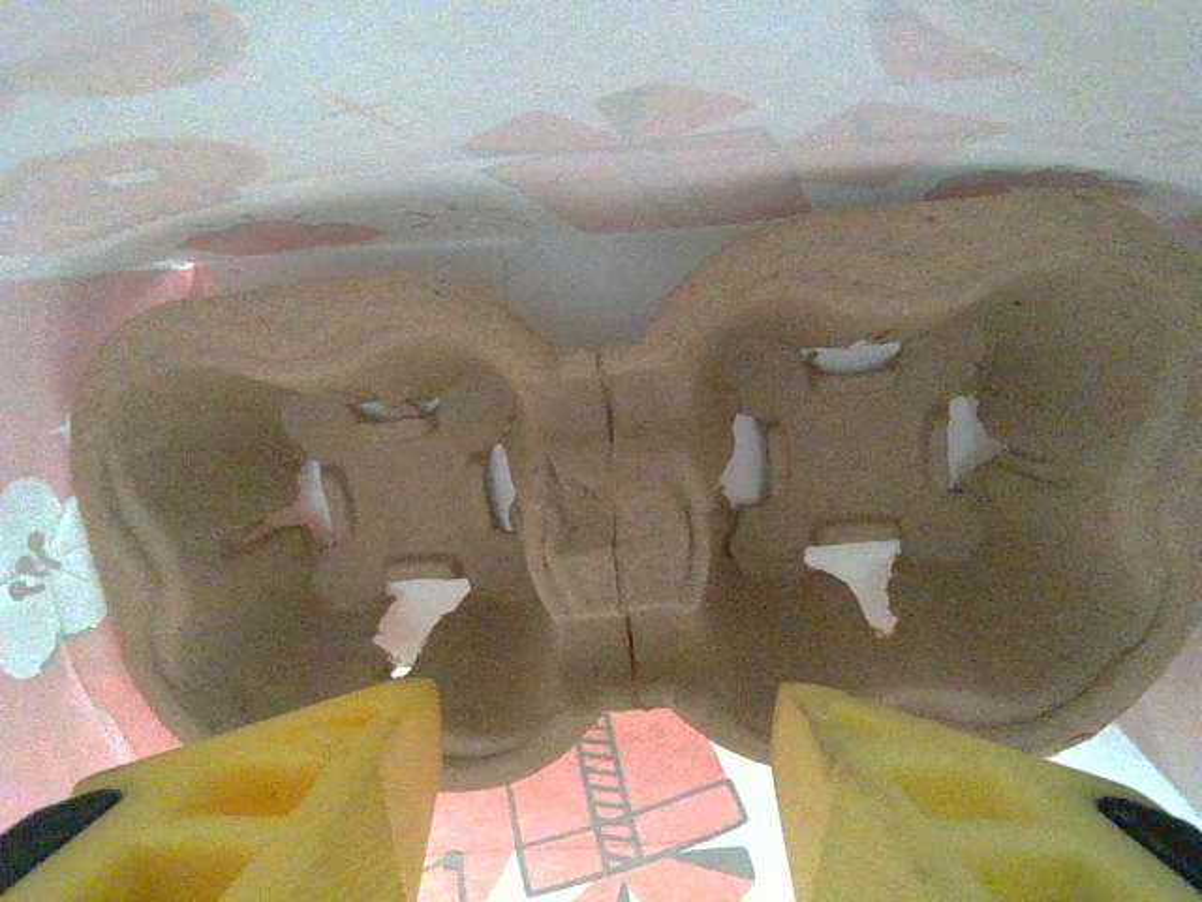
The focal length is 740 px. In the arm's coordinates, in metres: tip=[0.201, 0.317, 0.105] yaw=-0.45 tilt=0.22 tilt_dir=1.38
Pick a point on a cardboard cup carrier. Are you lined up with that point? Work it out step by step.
Cardboard cup carrier: at (601, 489)
Where the gripper would land: (619, 582)
Error right in the image ≈ -0.003 m
Error up in the image ≈ 0.016 m
Image right, in the arm's axes = (cos(yaw), sin(yaw)) = (cos(-0.45), sin(-0.45)) = (0.900, -0.435)
Image up, in the arm's axes = (-sin(yaw), cos(yaw)) = (0.435, 0.900)
Move = error right × image right + error up × image up = -0.003 × (0.900, -0.435) + 0.016 × (0.435, 0.900) = (0.004, 0.016) m
Goal = tip + move = (0.201, 0.317) + (0.004, 0.016) = (0.205, 0.333) m
Distance to move = √(0.004² + 0.016²) = 0.016 m
Lined up (within 0.02 m)? 0.016 < 0.02, so yes
